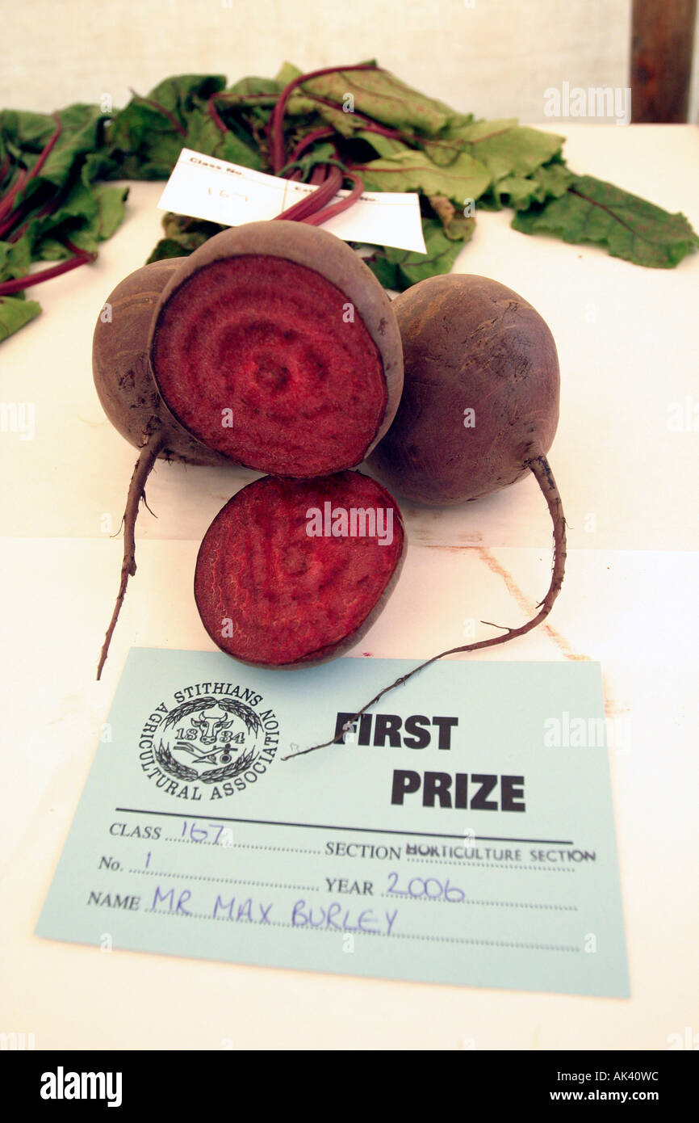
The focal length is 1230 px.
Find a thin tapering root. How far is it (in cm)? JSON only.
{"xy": [511, 633], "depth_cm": 36.2}
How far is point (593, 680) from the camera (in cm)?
35.9
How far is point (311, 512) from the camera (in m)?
0.373
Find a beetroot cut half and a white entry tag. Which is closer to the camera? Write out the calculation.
Beetroot cut half: at (278, 351), depth ≈ 34.6 cm
White entry tag: at (279, 193), depth ≈ 52.6 cm
Compare the depths: 34.6 < 52.6
Closer to the camera: beetroot cut half
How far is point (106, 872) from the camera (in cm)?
32.5
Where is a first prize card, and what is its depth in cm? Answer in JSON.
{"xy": [354, 823], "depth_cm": 32.9}
